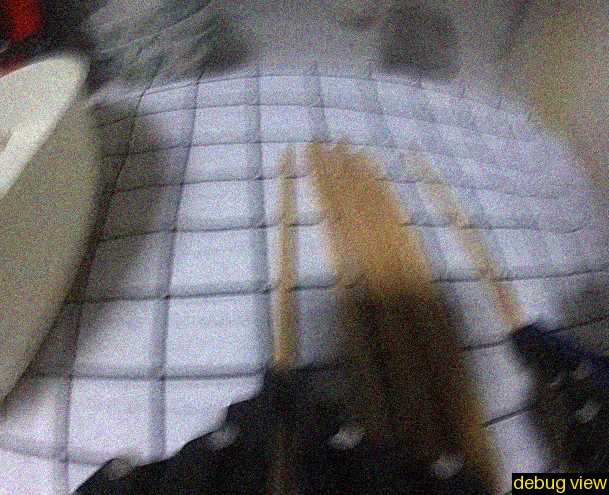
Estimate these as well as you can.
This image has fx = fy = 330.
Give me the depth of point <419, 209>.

19.0 cm

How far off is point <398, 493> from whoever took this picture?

5.1 cm

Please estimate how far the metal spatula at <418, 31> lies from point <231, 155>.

22.9 cm

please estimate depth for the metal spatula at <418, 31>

25.3 cm

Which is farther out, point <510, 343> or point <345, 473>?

Point <510, 343>

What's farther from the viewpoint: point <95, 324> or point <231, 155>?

Point <231, 155>

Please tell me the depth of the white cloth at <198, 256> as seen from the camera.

15.4 cm

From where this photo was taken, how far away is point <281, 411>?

11.1 cm

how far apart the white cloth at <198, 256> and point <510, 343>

16.7 cm

